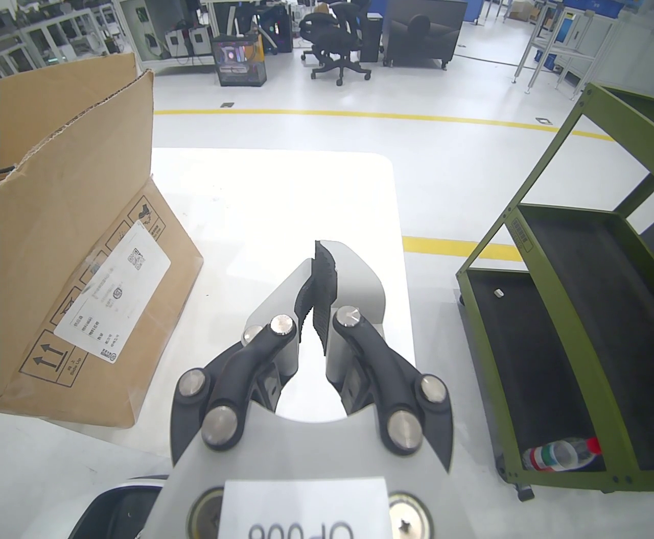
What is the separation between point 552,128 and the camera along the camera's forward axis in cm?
190.4

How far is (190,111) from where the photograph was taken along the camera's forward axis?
6.917 feet

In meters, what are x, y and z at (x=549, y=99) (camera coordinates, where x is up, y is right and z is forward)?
(1.663, 2.380, 2.233)

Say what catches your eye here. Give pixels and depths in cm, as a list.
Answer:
- green cart (558, 214): 65.7 cm
- bottle (562, 453): 47.2 cm
- bare worktop (255, 194): 48.9 cm

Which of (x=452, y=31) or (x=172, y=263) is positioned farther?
(x=452, y=31)

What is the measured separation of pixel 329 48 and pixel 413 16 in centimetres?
94.0

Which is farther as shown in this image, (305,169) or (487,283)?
(487,283)

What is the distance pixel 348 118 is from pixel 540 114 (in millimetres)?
1829

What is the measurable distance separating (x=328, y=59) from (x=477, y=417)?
10.061 feet

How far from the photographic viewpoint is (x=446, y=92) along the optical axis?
225.3 cm

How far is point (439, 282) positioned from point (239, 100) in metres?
2.324

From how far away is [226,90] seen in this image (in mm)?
2381

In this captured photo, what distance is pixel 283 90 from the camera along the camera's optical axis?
2316mm

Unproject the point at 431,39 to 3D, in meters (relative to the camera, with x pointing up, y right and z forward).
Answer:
(2.365, 1.216, 2.397)

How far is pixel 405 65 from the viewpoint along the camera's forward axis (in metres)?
2.679

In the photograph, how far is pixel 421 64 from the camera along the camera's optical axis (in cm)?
269.7

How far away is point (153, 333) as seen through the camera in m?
0.297

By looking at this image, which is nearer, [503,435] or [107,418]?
[107,418]
